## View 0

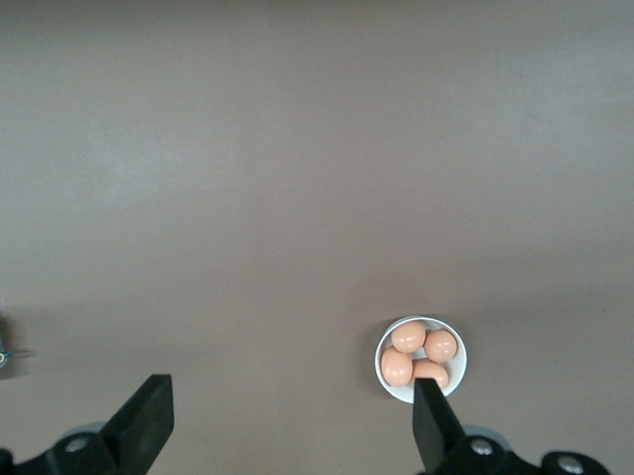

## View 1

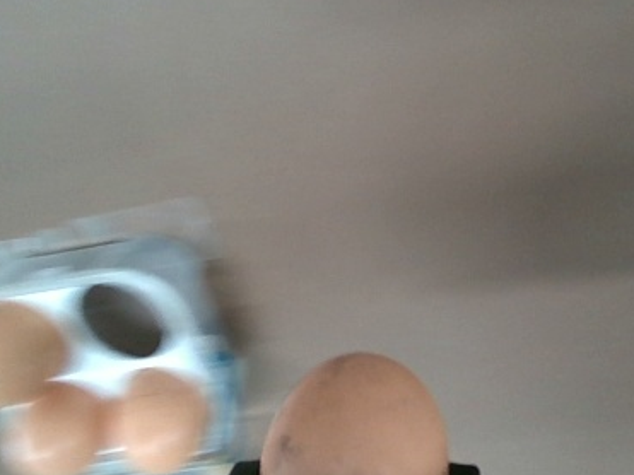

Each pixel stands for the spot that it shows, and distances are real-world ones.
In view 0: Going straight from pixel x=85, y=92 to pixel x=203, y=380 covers 43 cm.
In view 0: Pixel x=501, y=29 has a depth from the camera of 52 cm.
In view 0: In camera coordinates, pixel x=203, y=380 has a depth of 60 cm.
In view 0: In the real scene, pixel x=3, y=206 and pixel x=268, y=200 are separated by 38 cm, point to point.
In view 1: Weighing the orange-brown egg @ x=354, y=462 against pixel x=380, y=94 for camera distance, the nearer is the orange-brown egg @ x=354, y=462.
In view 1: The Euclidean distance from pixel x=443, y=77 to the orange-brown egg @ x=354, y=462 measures 15 cm.
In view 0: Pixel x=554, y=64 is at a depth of 52 cm.
